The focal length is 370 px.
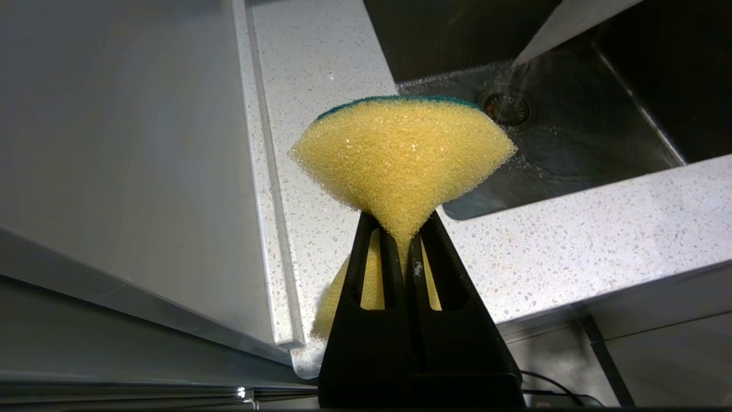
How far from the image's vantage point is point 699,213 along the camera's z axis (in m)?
0.36

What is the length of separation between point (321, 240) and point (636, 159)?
0.60m

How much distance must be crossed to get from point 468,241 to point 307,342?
0.565ft

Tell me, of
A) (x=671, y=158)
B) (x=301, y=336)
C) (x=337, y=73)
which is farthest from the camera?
(x=671, y=158)

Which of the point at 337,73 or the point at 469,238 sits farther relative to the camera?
the point at 337,73

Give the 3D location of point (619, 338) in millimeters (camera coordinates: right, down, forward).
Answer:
(638, 323, 940)

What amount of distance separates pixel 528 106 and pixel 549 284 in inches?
18.99

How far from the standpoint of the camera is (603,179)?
0.63 m

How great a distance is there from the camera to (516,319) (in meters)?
0.32

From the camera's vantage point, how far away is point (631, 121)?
0.67 m

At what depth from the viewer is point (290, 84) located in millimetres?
472

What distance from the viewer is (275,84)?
474 mm

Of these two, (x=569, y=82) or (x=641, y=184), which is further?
(x=569, y=82)

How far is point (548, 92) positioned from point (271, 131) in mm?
558

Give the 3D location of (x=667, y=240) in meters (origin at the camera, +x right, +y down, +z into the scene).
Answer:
(0.279, 0.027, 0.345)

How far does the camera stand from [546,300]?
12.72 inches

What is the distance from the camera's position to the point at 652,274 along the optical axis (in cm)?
33.0
